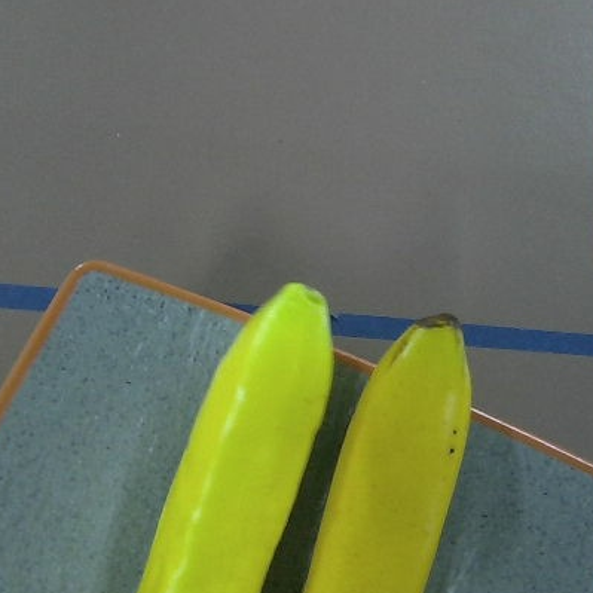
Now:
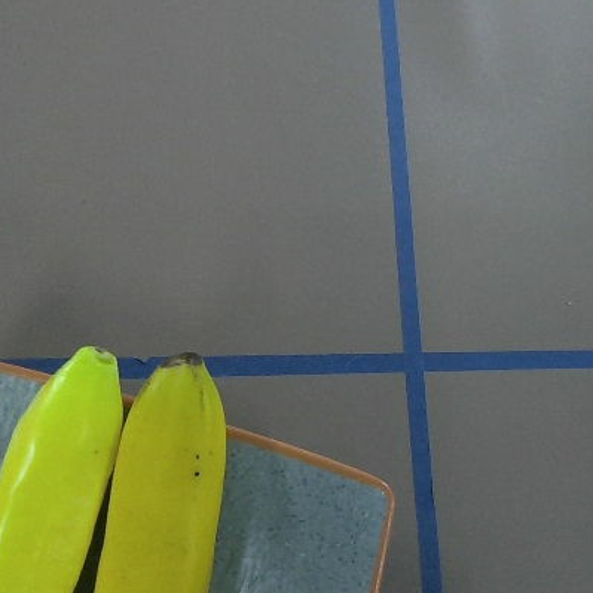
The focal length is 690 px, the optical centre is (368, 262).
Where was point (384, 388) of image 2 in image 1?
[585, 372]
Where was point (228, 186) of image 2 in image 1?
[426, 136]
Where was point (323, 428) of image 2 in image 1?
[517, 409]
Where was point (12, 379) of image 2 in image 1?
[227, 321]
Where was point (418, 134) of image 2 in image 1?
out of view
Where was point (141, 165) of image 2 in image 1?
[338, 106]
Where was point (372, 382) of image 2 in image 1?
[572, 364]
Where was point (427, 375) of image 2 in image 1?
out of view
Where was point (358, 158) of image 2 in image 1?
[566, 115]
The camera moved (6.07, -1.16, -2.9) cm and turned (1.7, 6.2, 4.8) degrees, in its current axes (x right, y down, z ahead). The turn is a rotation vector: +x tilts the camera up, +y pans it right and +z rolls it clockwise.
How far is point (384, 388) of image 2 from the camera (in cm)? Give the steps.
Match in image 1: (585, 372)
Lens distortion: small
Corrected for the turn = (585, 372) rotated by (-1.7, -6.2, -4.8) degrees = (515, 375)
Shift in x = 515 - 384 = 131 px
Pixels from centre = 515 - 368 = 147 px
Depth = (focal length × move right - pixels from centre × move ahead) / shift = (690 × 6.07 - 147 × (-2.9)) / 131 = (4188.3 - (-426.3)) / 131 = 4614.6 / 131 = 35.2 cm
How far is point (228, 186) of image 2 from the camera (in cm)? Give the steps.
Match in image 1: (426, 136)
Lens distortion: small
Corrected for the turn = (426, 136) rotated by (-1.7, -6.2, -4.8) degrees = (341, 156)
Shift in x = 341 - 228 = 113 px
Pixels from centre = 341 - 368 = -27 px
Depth = (focal length × move right - pixels from centre × move ahead) / shift = (690 × 6.07 - (-27) × (-2.9)) / 113 = (4188.3 - 78.3) / 113 = 4110 / 113 = 36.4 cm
